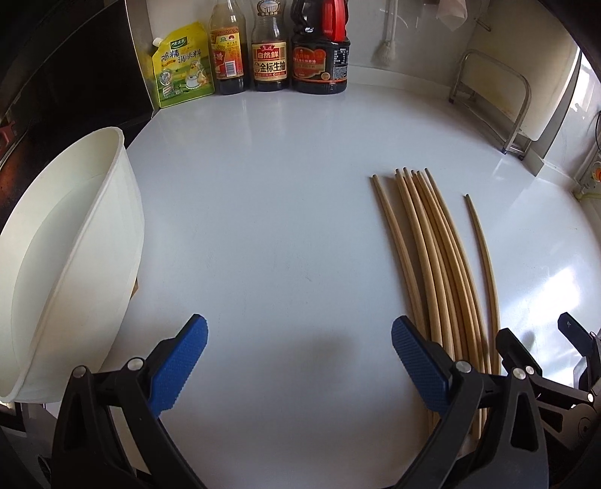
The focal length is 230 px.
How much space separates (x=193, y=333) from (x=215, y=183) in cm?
15.6

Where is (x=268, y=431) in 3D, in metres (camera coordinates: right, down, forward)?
(-0.018, 0.103, 0.103)

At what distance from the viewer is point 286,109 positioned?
0.292 metres

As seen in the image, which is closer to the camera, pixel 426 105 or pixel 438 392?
pixel 438 392

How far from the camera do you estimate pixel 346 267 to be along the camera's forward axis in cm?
15.9

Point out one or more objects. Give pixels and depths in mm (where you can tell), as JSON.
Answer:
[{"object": "white counter", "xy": [282, 211], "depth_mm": 186}, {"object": "yellow pouch", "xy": [180, 64]}, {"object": "white basin", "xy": [75, 271]}]

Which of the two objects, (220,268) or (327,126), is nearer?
(220,268)

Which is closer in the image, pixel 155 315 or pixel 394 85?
pixel 155 315

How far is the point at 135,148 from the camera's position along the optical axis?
26.5cm

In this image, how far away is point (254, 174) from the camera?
211 millimetres

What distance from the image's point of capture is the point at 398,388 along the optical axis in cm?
11.4

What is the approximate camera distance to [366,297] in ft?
0.482

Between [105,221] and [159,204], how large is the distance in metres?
0.107

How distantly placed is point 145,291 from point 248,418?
11.9 centimetres

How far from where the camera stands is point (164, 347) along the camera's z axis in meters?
0.077

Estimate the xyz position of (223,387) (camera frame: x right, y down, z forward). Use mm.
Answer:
(-46, 82, 116)

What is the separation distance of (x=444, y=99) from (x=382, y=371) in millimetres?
594

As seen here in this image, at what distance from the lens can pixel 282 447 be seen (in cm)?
9.7
